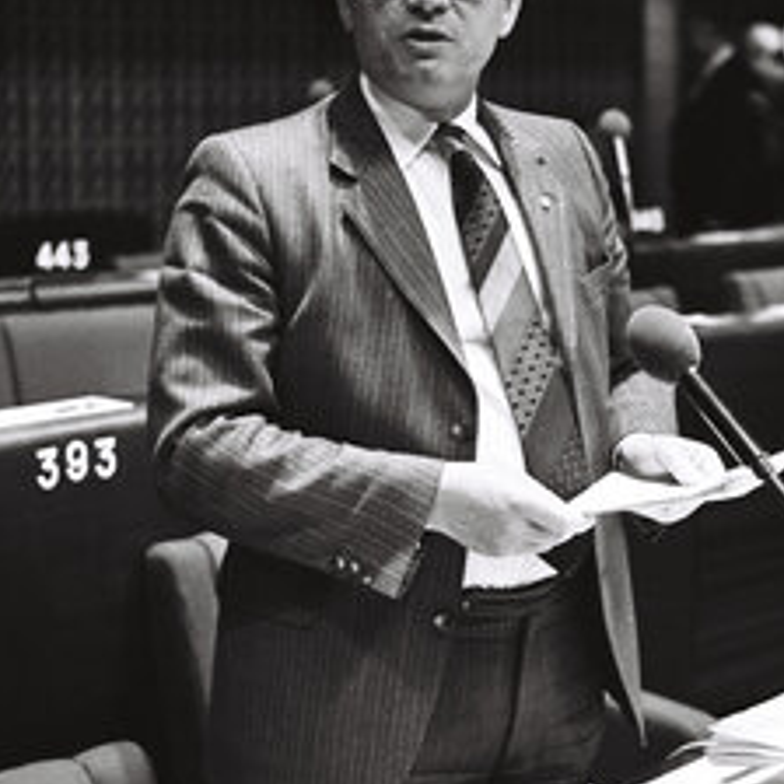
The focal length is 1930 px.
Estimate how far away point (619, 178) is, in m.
5.57
